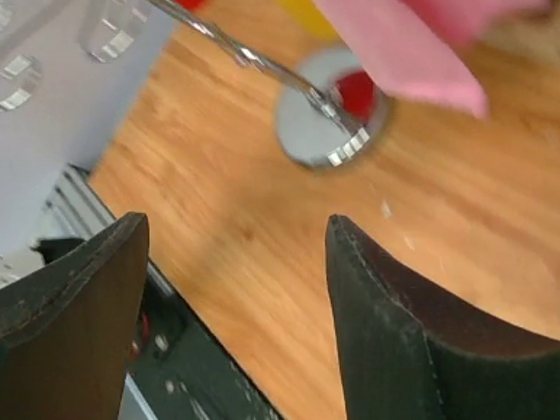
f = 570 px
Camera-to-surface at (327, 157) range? The photo places the surface at (327, 157) at a depth of 59.2 cm.
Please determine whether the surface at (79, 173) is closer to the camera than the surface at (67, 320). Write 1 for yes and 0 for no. 0
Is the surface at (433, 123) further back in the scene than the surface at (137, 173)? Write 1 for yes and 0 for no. 0
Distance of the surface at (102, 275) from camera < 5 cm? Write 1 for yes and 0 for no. 0
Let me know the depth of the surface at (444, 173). The photo places the surface at (444, 173) at a depth of 52.8 cm.
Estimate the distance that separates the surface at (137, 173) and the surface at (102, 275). The distance separating the surface at (137, 173) and the surface at (102, 275) is roughly 73.6 cm.
